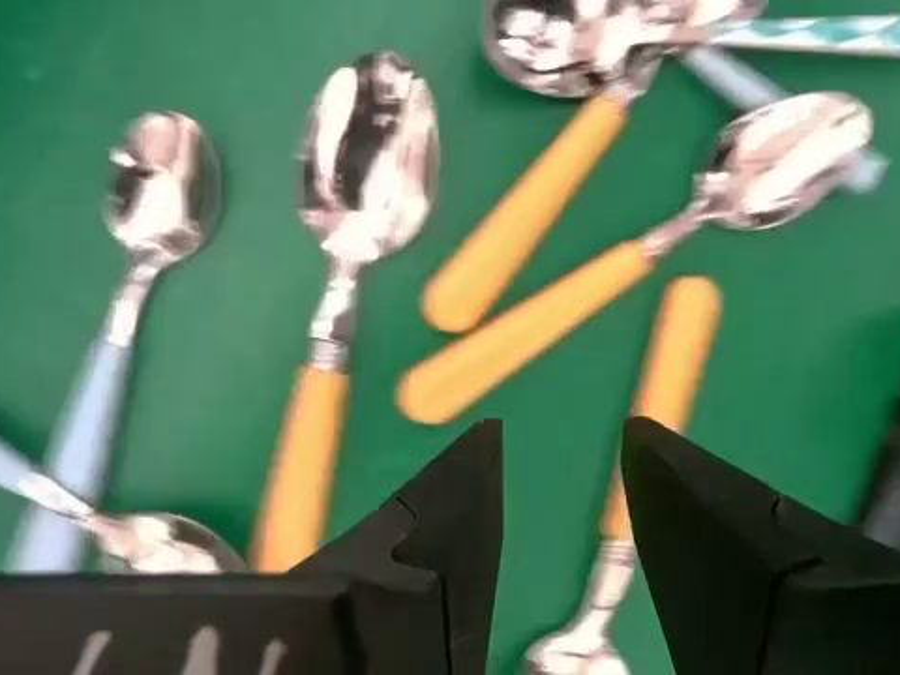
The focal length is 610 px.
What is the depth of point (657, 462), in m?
0.086
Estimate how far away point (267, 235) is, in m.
0.191
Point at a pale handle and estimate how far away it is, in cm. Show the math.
Location: (467, 284)
Endpoints: (434, 324), (623, 104)
Span in the image = √((623 − 434)² + (324 − 104)²) = 290 px
Real span ≈ 10.0 cm
Distance = focal length × real span ÷ span in the image = 610 × 10.0 ÷ 290 = 21.0 cm
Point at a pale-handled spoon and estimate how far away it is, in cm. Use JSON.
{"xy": [164, 199], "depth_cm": 17.5}
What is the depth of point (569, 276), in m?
0.213
